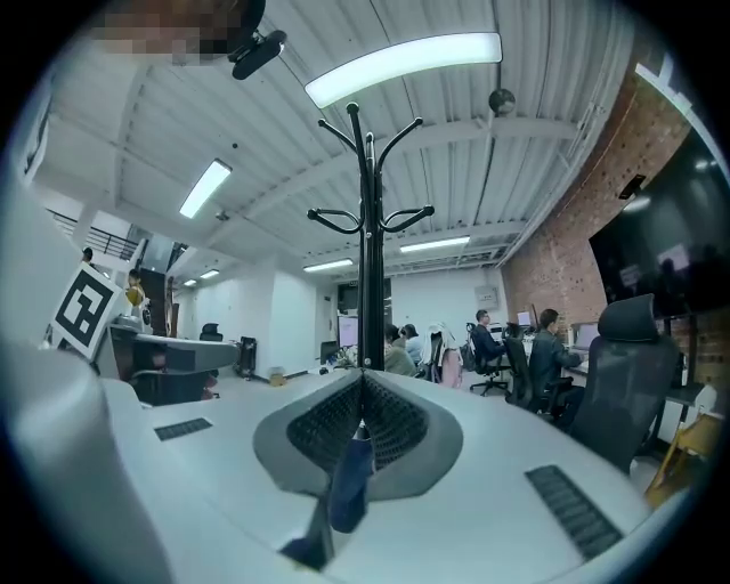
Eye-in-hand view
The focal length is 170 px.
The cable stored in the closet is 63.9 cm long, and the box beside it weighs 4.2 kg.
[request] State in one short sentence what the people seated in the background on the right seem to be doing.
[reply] They seem to be working at desks with computers.
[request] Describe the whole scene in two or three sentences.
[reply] A wide fisheye view shows an indoor workspace with a black coat stand rising in the middle and several people seated at desks behind it. A brick wall with a large dark screen is on the right, next to a black mesh office chair, and a black-and-white square marker is on the left. Bright light panels hang from a white ribbed ceiling.
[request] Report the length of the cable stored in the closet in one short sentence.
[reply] The cable stored in the closet is 63.9 cm long.
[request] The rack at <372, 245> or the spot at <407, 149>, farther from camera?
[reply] spot at <407, 149>
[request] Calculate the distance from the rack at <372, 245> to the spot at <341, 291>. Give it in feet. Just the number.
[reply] 15.7
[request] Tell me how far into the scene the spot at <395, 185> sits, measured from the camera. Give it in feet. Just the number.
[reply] 6.6
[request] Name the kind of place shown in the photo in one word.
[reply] Office
